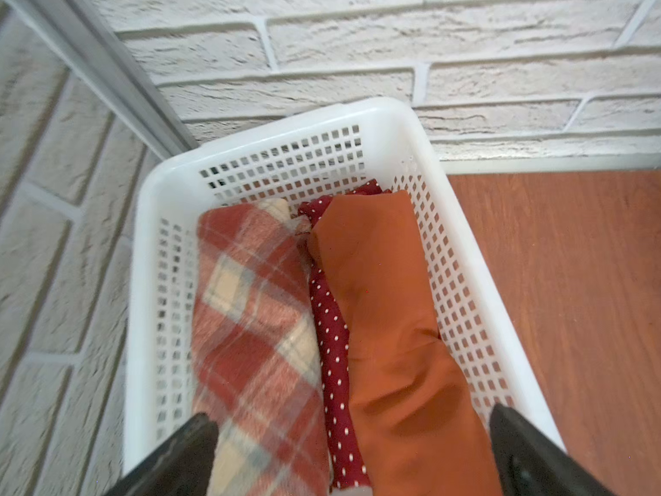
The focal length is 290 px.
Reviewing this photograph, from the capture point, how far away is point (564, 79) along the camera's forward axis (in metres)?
0.269

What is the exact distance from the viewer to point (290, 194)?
344 mm

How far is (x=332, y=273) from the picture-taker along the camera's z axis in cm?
27.0

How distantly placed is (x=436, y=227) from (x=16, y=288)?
13.27 inches

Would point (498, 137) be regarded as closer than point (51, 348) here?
No

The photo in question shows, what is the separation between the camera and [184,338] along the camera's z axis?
267 millimetres

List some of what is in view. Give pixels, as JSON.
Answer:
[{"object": "white mesh basket", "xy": [402, 119]}]

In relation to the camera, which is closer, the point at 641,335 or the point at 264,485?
the point at 264,485

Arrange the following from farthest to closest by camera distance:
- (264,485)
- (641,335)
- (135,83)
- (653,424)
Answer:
(135,83) > (641,335) > (653,424) > (264,485)

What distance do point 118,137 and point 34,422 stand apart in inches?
9.94

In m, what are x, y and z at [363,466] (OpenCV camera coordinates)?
(0.025, 0.148, 0.206)

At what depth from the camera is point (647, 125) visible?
0.964 feet

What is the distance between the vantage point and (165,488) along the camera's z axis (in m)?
0.072

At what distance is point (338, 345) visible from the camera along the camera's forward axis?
249 mm

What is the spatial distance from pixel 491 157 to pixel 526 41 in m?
0.135

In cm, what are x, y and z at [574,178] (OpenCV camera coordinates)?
(29.9, -7.9, 32.9)

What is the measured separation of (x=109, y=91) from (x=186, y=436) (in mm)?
345

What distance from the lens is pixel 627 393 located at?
0.242 meters
